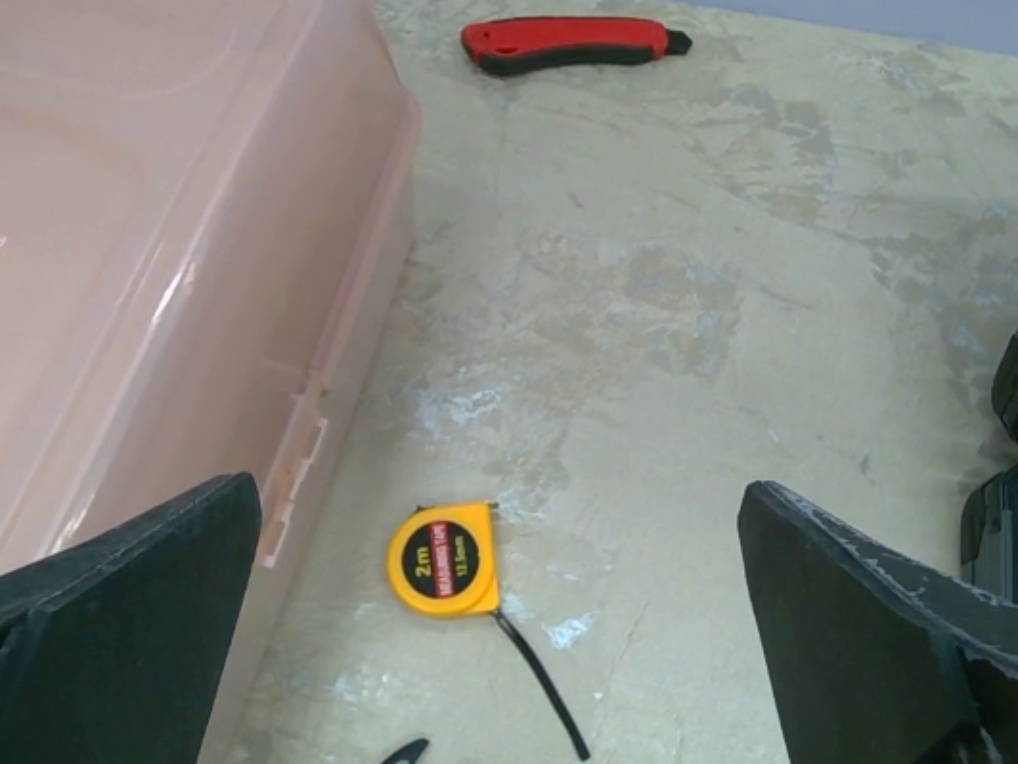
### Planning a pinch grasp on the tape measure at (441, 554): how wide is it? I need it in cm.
Close to 5.4 centimetres.

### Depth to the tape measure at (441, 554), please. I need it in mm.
Roughly 425 millimetres from the viewpoint.

